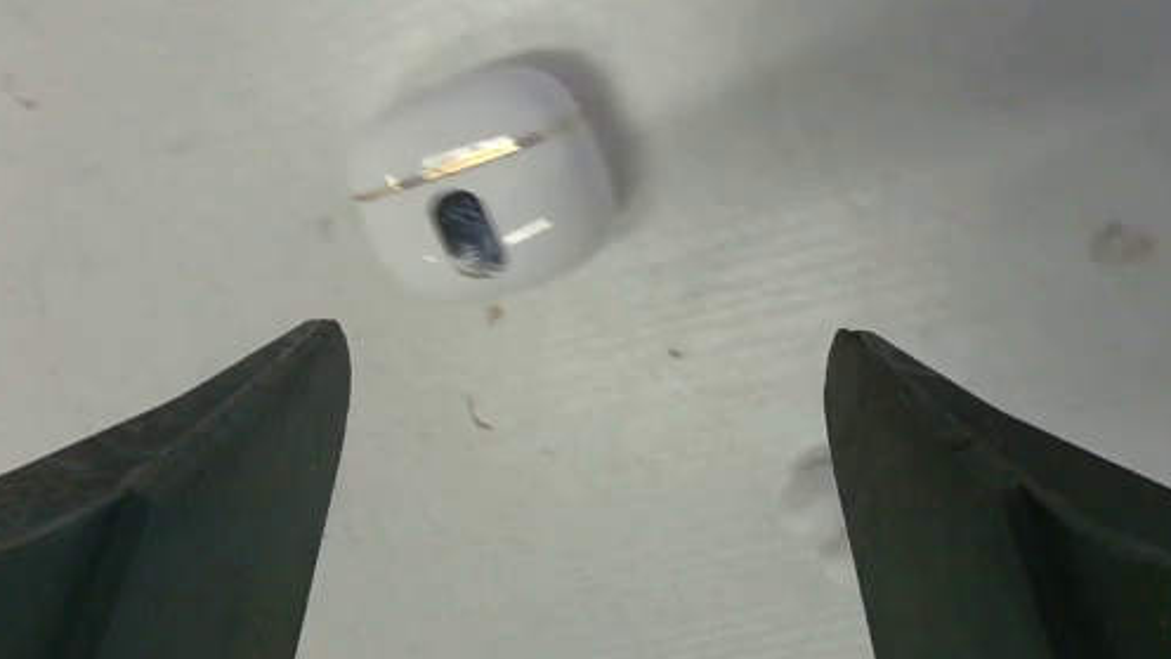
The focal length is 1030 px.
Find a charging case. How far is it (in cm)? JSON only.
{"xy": [485, 178], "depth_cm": 20.4}
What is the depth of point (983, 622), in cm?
9.0
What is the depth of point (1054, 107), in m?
0.189
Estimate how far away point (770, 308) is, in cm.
22.0
